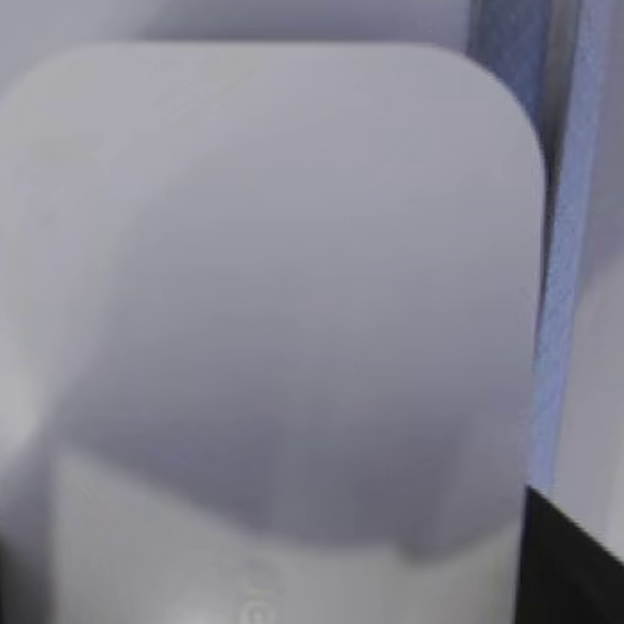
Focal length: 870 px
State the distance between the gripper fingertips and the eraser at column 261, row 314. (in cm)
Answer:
3.9
